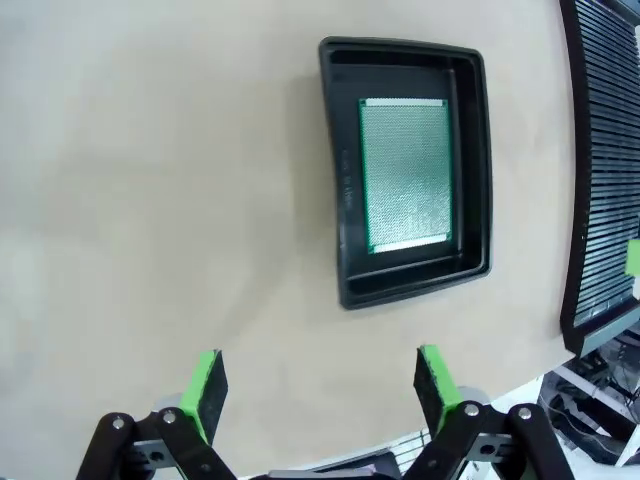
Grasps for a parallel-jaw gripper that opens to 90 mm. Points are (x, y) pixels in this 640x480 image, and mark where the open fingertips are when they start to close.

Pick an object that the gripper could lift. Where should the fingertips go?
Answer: [[399, 33], [403, 78]]

